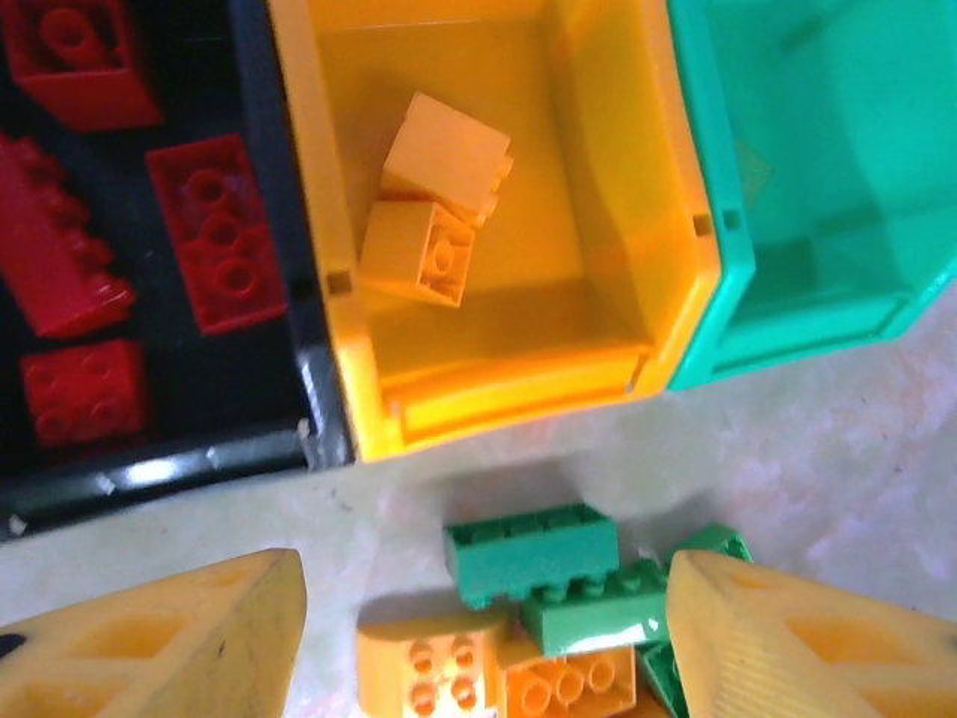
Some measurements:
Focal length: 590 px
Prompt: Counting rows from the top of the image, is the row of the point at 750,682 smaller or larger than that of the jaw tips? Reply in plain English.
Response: The row number is larger for the point at 750,682.

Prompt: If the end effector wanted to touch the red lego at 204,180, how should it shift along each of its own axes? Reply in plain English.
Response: The fingertips will meet the red lego at 204,180 after a gripper-frame move of 10.0 centimeters left, 2.7 centimeters up and 13.8 centimeters forward.

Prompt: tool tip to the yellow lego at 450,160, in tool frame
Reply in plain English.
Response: Approximately 1.4 centimeters left, 3.1 centimeters up and 15.1 centimeters forward.

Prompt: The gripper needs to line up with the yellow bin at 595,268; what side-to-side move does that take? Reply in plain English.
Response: From here, 4.4 centimeters right.

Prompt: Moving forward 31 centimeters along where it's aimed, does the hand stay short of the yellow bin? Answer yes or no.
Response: no

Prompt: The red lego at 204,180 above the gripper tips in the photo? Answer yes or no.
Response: Yes.

